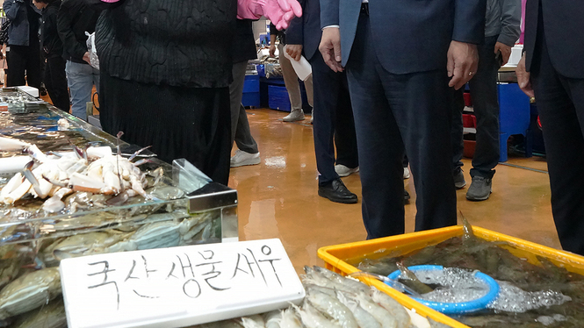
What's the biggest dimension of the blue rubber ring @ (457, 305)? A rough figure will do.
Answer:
roughly 20 cm
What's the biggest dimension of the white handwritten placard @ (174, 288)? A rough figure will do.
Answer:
roughly 33 cm
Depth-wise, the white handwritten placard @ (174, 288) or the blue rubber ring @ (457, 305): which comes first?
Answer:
the white handwritten placard
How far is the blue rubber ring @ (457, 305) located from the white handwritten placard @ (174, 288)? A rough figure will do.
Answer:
roughly 53 cm
